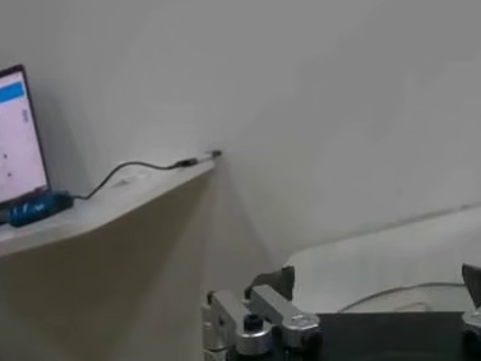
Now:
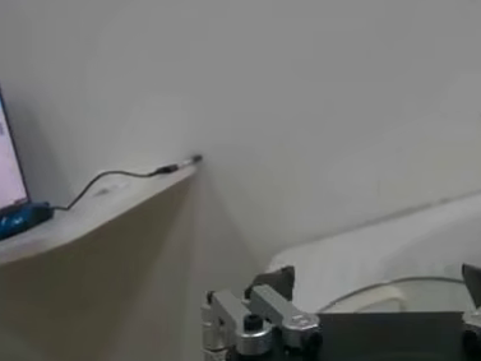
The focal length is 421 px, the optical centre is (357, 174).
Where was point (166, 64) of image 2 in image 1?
[190, 57]
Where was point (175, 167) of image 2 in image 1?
[194, 161]
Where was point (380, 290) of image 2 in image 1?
[403, 294]
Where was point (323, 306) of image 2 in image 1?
[340, 309]
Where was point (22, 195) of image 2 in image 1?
[43, 183]
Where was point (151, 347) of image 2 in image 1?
[161, 341]
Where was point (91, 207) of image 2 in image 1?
[110, 197]
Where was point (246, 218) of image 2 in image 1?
[263, 216]
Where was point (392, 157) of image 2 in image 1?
[413, 160]
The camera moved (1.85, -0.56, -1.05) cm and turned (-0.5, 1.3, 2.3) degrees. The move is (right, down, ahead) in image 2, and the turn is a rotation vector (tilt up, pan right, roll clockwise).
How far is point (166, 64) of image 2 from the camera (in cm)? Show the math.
Same point in image 1: (190, 57)
Lens distortion: small
With the camera's turn undone = (190, 57) rotated by (0.5, -1.3, -2.3) degrees = (174, 59)
Disparity in x = 174 − 166 = 8 px, too small to triangulate
Depth by eye ≈ 74.0 cm
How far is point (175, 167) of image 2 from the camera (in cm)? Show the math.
Same point in image 1: (194, 161)
Lens distortion: small
With the camera's turn undone = (194, 161) rotated by (0.5, -1.3, -2.3) degrees = (182, 164)
Disparity in x = 182 − 175 = 7 px, too small to triangulate
Depth by eye ≈ 72.3 cm
